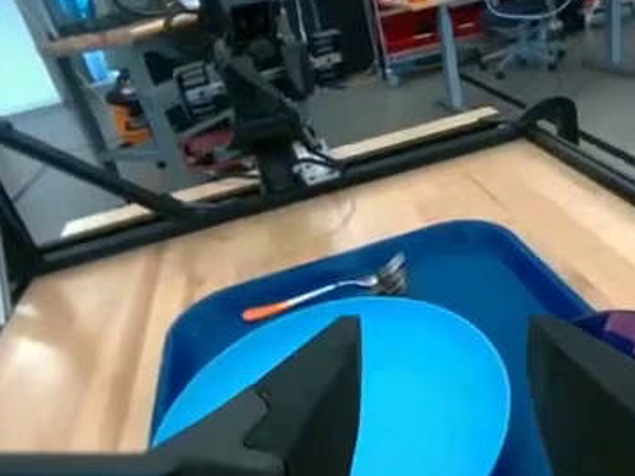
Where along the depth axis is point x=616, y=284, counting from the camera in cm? 47.3 cm
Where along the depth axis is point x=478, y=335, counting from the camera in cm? 40.7 cm
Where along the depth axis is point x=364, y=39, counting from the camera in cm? 436.8 cm
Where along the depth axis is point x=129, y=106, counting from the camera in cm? 408.5 cm
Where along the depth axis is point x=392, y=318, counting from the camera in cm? 47.4 cm
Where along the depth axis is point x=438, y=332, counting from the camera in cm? 43.9 cm
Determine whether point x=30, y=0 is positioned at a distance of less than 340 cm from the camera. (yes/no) No
